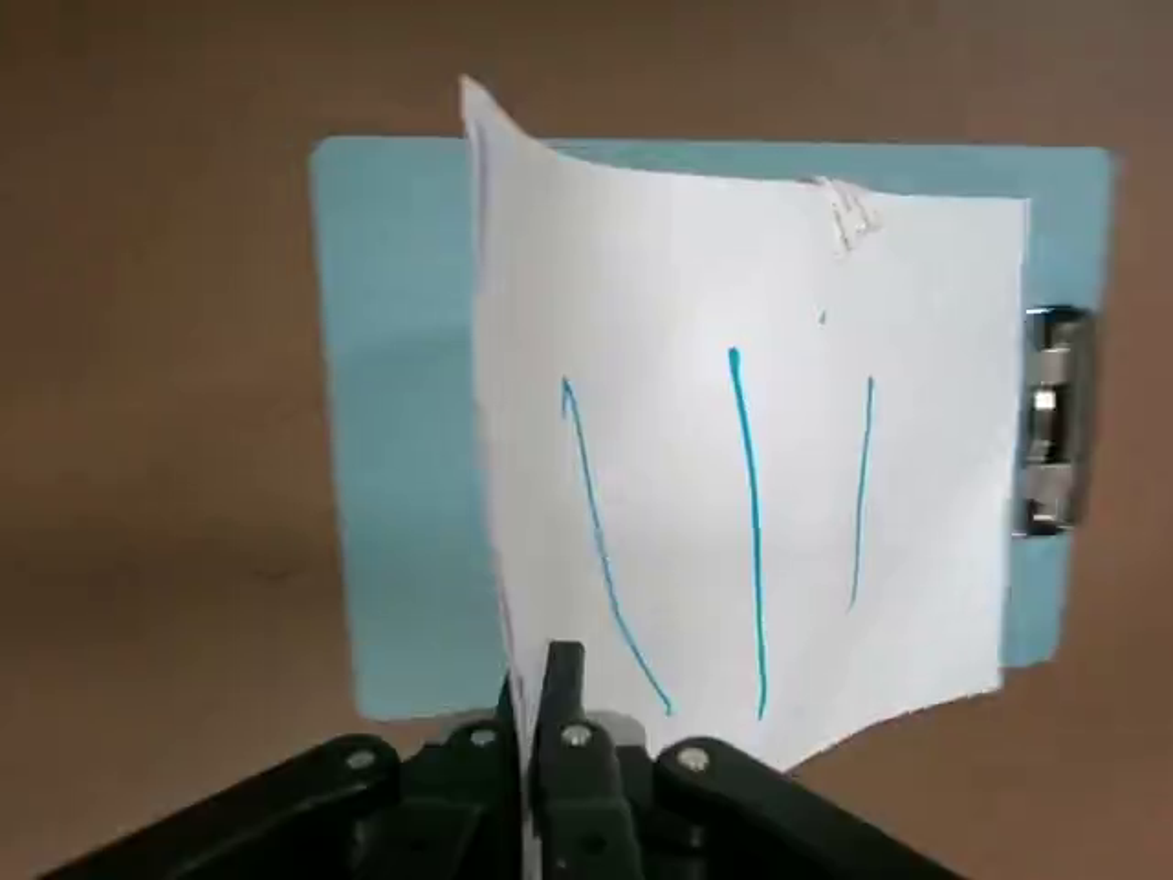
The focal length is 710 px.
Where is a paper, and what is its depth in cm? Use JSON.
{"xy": [746, 398], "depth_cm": 27.3}
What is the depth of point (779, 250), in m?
0.264
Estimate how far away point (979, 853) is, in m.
0.341
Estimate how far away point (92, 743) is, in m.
0.276
